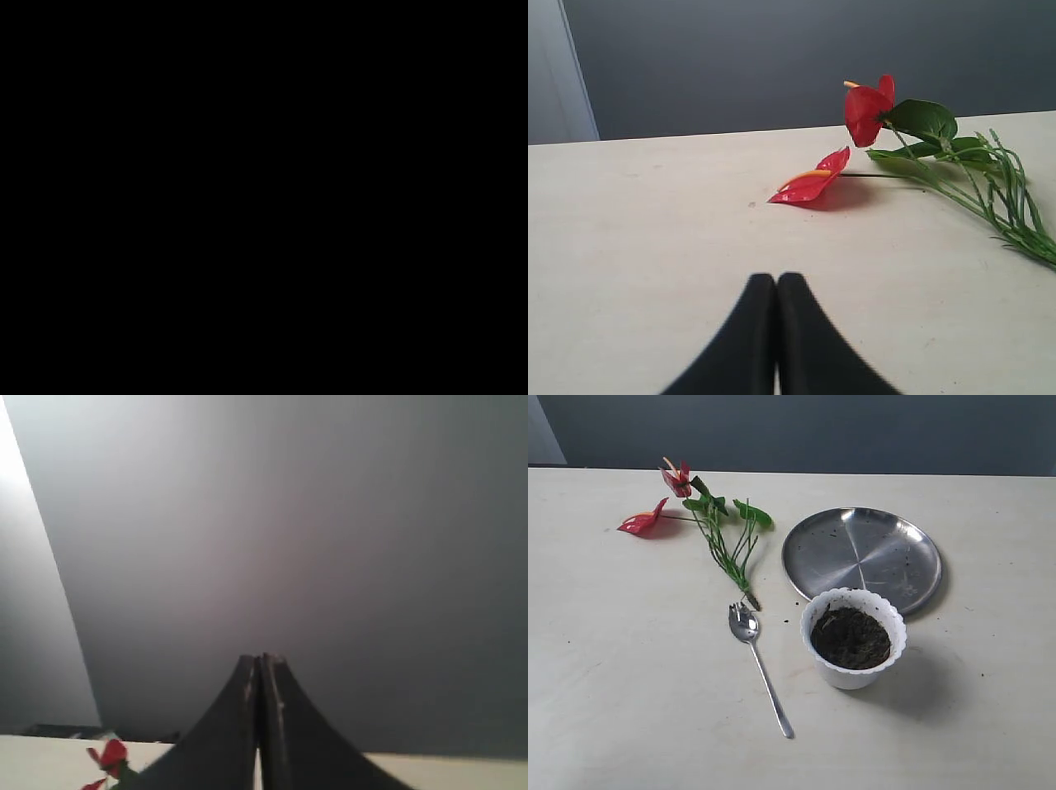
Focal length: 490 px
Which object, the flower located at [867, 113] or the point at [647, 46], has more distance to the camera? point at [647, 46]
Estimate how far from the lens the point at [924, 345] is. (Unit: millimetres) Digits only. 363
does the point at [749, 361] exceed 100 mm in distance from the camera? No
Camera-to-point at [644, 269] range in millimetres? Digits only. 449
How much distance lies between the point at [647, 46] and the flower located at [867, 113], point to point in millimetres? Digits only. 650
